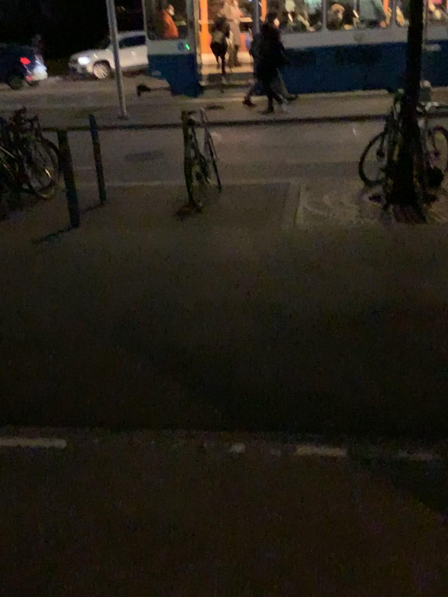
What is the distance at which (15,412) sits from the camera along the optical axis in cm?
325

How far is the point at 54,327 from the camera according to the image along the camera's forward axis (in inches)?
168

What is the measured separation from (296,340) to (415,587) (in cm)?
208

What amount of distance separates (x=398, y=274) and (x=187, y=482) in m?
2.90

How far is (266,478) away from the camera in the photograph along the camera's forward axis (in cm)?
246

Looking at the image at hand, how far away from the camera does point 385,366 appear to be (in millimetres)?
3581

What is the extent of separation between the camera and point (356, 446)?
276 cm

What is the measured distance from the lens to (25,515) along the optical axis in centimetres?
232

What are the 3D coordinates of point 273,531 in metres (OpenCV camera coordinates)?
(0.15, 0.72, 2.19)

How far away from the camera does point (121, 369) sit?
3.68 m

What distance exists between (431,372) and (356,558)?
1622mm

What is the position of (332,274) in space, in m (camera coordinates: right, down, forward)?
(0.76, -0.17, 4.94)

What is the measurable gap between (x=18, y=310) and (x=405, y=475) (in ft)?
9.56

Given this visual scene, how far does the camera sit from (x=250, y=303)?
448 centimetres

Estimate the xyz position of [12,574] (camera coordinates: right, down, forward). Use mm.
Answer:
(-623, 812, 2070)

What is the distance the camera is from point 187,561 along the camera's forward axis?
2.08 meters
